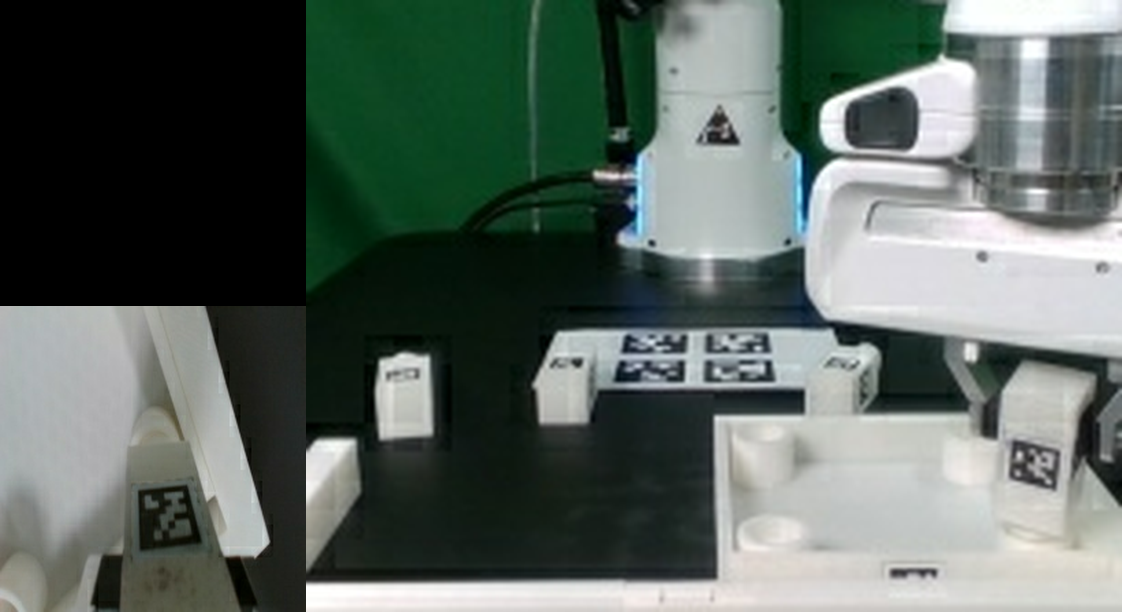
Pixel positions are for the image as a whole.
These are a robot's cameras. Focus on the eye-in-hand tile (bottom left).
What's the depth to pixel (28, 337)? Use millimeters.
134 millimeters.
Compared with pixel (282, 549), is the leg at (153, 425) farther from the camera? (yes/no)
No.
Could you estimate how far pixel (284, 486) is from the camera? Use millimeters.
154 millimeters.
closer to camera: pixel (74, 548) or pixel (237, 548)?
Pixel (237, 548).
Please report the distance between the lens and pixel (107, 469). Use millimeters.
148 millimeters.
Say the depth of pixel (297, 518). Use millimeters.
158 millimeters.
